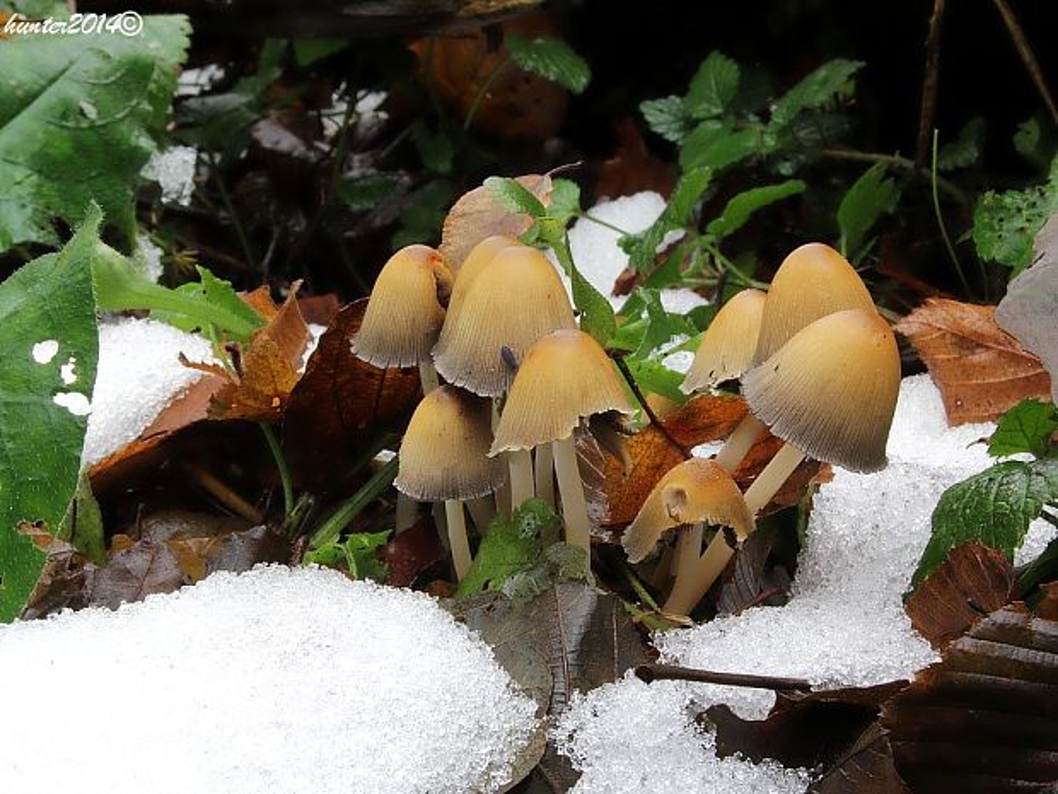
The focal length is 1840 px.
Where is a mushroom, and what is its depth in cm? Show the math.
Pixel: (794, 311)
Edges: (720, 465), (833, 250)
Apparent span = √((833 − 720)² + (465 − 250)²) = 243 px
True span ≈ 4.3 cm
Depth = focal length × true span / apparent span = 1840 × 4.3 / 243 = 32.6 cm
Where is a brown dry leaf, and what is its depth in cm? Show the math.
Pixel: (690, 436)
Edges: (606, 470), (826, 467)
Apparent span = √((826 − 606)² + (470 − 467)²) = 220 px
True span ≈ 4.4 cm
Depth = focal length × true span / apparent span = 1840 × 4.4 / 220 = 36.8 cm
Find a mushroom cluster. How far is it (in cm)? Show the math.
Pixel: (787, 397)
Edges: (664, 608), (859, 277)
Apparent span = √((859 − 664)² + (608 − 277)²) = 384 px
True span ≈ 6.7 cm
Depth = focal length × true span / apparent span = 1840 × 6.7 / 384 = 32.1 cm
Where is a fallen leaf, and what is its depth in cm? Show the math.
Pixel: (342, 403)
Edges: (306, 482), (366, 299)
Apparent span = √((366 − 306)² + (482 − 299)²) = 193 px
True span ≈ 4.0 cm
Depth = focal length × true span / apparent span = 1840 × 4.0 / 193 = 38.1 cm
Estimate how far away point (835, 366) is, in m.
0.305
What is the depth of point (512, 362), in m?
0.324
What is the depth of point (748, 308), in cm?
33.7
